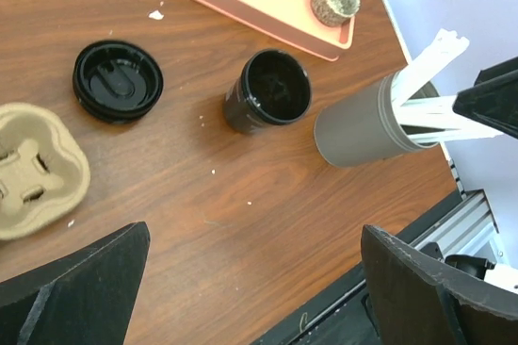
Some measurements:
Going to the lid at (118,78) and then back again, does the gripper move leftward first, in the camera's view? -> yes
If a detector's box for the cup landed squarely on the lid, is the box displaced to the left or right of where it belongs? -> left
